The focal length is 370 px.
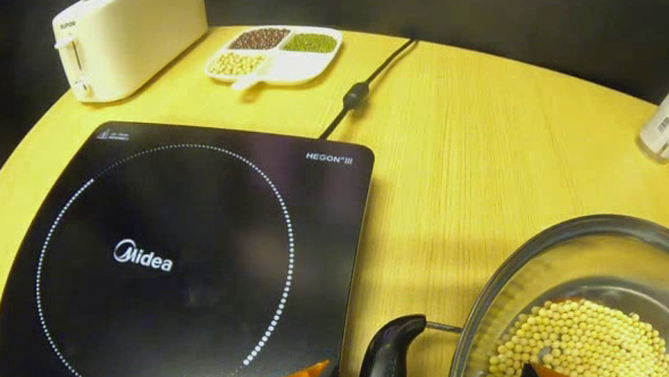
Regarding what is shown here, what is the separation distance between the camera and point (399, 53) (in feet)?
1.572

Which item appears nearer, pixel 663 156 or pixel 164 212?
pixel 164 212

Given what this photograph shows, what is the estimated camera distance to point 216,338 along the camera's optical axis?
17.2 centimetres

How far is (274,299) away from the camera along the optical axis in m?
0.188

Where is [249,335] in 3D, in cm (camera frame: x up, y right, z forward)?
(-8.4, -4.9, 17.3)

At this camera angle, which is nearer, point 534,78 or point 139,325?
point 139,325

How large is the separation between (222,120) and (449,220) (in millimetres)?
259

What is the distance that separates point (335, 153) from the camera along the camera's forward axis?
0.854ft

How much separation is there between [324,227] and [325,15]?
0.439m

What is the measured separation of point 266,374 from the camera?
159 millimetres

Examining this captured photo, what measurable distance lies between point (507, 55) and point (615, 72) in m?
0.181

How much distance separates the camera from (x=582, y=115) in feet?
1.303

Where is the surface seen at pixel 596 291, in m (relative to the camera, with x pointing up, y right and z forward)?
(-0.086, 0.191, 0.207)

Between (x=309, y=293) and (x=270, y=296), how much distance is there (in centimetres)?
2.2

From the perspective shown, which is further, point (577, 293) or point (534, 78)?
point (534, 78)

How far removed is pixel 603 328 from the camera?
0.195m

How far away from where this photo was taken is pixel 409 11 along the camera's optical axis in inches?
18.38

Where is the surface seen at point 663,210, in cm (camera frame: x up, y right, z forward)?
(-1.9, 36.3, 28.2)

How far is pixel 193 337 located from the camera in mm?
172

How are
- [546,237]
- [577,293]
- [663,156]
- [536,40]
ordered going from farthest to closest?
1. [536,40]
2. [663,156]
3. [577,293]
4. [546,237]

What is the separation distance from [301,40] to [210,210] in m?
0.357

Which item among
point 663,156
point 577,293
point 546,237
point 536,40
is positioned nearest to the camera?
point 546,237

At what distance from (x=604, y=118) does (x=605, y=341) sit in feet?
1.212
